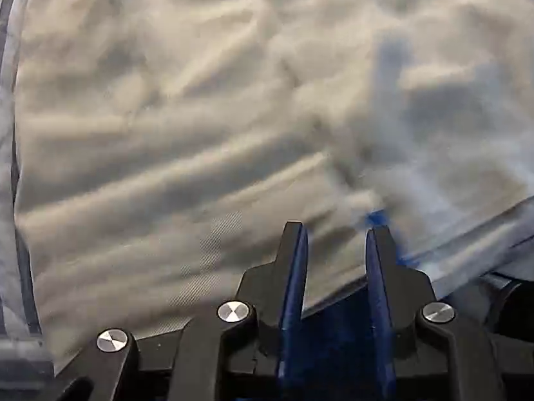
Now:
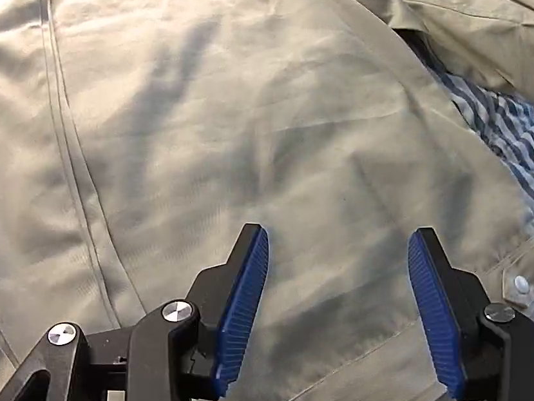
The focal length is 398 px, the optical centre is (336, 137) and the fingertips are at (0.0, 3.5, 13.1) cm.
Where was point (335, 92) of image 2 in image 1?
out of view
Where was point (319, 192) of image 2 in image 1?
[440, 18]
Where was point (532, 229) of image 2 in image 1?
out of view
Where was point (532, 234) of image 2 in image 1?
out of view
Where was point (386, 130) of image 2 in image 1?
out of view
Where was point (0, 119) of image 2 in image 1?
out of view
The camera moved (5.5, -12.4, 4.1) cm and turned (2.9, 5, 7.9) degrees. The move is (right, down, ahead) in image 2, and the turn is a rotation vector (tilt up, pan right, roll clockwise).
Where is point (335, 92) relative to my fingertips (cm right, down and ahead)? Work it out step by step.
Match in image 1: out of view, so can't triangulate
Estimated depth ≈ 32.4 cm
Right of the camera = (x - centre x) × depth / focal length = (335 - 336) × 32.4 / 398 = -0.1 cm
Down from the camera = (y - centre y) × depth / focal length = (92 - 137) × 32.4 / 398 = -3.7 cm
Offset = (right, down, depth) - fingertips = (-0.1, -3.7, 32.4) - (0.0, 3.5, 13.1) = (-0.1, -7.2, 19.3) cm
Between the fingers? no
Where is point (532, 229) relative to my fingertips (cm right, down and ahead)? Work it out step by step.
Match in image 1: out of view, so can't triangulate
Estimated depth ≈ 29.1 cm
Right of the camera ≈ 16.0 cm
Down from the camera ≈ 7.6 cm
Offset = (right, down, depth) - fingertips = (16.0, 7.6, 29.1) - (0.0, 3.5, 13.1) = (16.0, 4.1, 16.0) cm
Between the fingers? no
